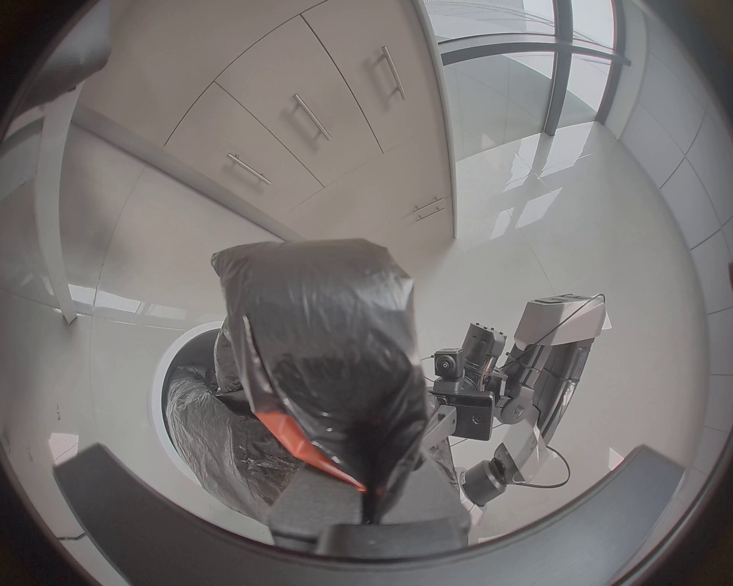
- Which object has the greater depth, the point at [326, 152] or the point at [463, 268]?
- The point at [463, 268].
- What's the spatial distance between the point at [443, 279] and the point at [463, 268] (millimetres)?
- 141 mm.
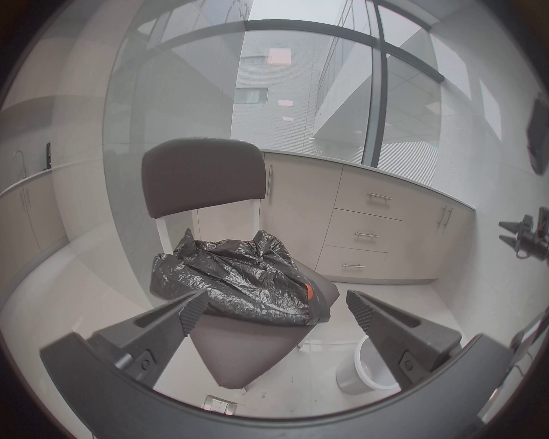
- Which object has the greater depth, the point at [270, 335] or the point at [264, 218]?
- The point at [264, 218].
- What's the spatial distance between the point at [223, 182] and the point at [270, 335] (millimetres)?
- 405 mm.
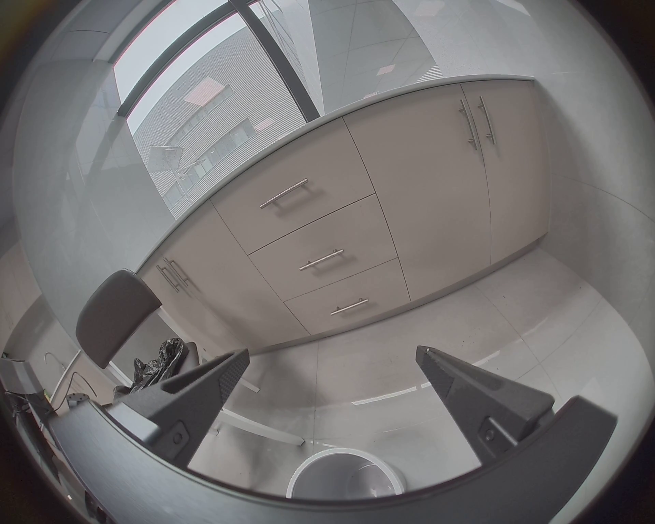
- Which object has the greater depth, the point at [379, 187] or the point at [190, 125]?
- The point at [190, 125].
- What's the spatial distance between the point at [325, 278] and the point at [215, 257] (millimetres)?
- 406 mm.
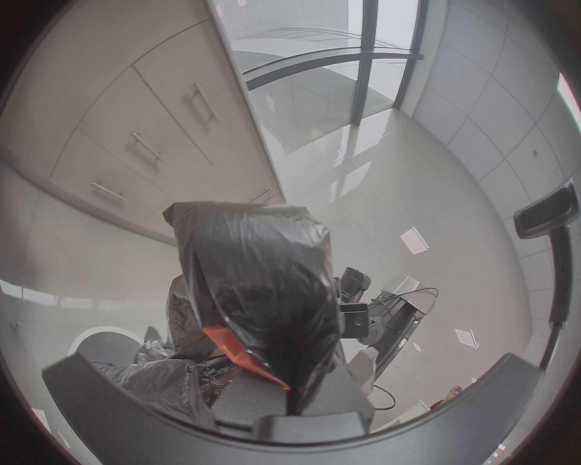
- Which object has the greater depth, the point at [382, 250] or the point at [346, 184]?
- The point at [346, 184].
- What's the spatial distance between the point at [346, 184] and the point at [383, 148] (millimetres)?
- 677 mm.
